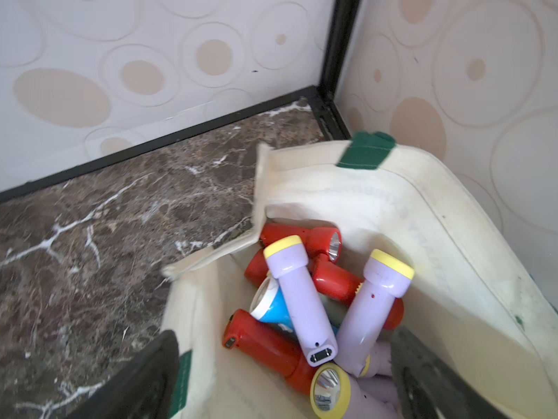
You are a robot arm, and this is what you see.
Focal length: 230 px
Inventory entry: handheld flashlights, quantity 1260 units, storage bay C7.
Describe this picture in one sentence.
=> An open cream fabric bag holding several red and lilac flashlights sits on a dark marbled surface beside walls with a circle pattern.
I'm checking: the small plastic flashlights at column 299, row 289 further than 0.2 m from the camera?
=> yes
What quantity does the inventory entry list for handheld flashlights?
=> 1260 units
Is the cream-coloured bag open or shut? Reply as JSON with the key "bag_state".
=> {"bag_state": "open"}
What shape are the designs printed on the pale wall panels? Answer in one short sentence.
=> They are round, with circles and ovals inside one another.
